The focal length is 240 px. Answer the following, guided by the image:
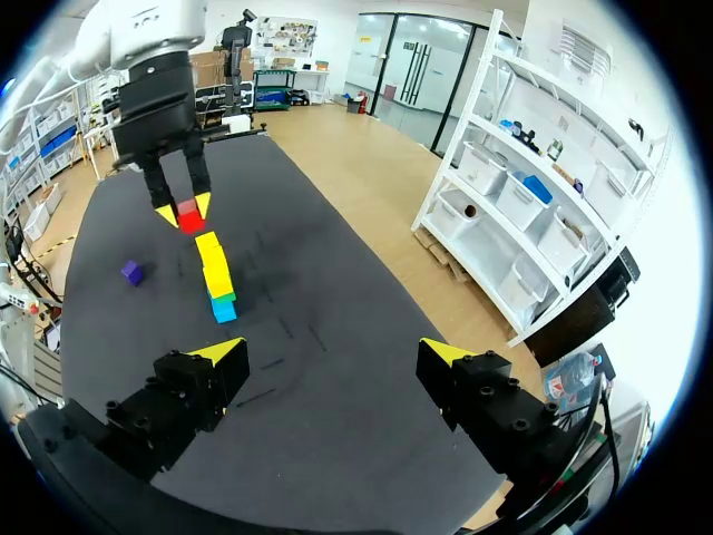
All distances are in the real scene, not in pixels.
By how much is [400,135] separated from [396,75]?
99.5 cm

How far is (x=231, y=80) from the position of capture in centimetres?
132.9

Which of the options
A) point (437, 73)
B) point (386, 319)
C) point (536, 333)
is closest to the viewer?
point (386, 319)

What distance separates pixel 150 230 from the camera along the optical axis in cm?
38.6

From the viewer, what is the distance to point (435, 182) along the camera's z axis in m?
1.385

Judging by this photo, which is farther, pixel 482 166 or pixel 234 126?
pixel 234 126

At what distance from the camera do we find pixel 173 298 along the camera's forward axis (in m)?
0.311

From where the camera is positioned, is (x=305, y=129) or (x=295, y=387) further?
(x=305, y=129)

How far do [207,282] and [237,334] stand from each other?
95 millimetres

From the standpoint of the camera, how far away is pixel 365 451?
228 millimetres

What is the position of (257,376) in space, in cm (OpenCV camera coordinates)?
(-11.1, 15.6, 27.3)

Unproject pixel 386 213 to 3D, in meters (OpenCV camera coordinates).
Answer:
(0.340, -0.353, 1.760)

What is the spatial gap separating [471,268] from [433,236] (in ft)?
1.257

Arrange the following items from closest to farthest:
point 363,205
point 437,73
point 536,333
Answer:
point 536,333 < point 363,205 < point 437,73

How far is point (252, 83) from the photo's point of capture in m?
1.887

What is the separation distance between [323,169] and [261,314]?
188.4cm

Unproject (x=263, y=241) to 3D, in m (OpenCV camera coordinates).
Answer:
(-0.147, -0.034, 0.427)

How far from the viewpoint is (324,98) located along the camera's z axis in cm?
322.4

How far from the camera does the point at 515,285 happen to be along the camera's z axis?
110.2cm

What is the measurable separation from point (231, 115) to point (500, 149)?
2254 mm

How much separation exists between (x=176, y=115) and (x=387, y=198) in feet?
6.164

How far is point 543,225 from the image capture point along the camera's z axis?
3.589ft

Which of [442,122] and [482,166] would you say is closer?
[482,166]
